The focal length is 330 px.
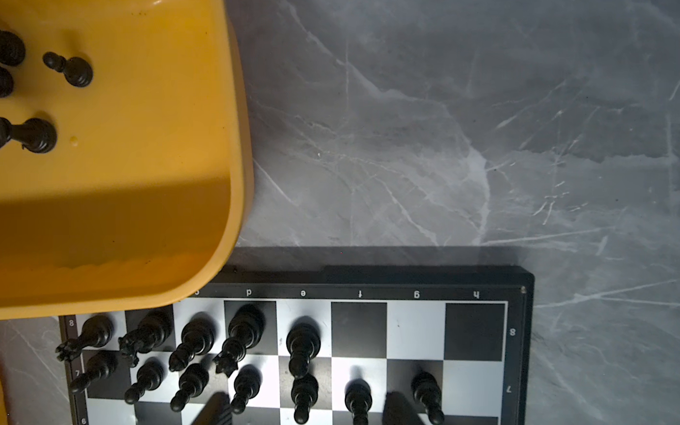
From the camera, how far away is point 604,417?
0.21m

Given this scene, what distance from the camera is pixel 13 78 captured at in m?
0.18

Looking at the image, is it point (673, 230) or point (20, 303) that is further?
point (673, 230)

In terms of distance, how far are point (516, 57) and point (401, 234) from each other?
0.356 feet

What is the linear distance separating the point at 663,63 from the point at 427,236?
14.6cm

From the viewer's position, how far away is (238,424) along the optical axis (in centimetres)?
19.5

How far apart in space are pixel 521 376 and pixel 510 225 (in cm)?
7.9

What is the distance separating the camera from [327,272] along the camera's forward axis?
0.19 metres

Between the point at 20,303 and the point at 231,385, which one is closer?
the point at 20,303

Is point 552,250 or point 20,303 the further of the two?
point 552,250

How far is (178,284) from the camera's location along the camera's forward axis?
13.9cm

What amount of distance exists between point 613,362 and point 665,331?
0.03m

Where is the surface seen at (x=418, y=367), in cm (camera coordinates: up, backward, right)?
(-8.3, -19.1, 4.4)

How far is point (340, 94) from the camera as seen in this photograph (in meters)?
0.19

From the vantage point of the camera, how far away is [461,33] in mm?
190

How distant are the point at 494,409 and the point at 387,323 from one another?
7.7cm

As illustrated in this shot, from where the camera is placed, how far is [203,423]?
7.5cm

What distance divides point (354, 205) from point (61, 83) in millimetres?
192

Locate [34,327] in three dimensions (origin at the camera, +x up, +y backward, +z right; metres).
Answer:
(-0.075, -0.205, -0.213)

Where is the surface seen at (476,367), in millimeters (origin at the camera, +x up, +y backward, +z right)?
(-82, -192, 76)

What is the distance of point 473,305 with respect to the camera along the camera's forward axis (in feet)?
0.62
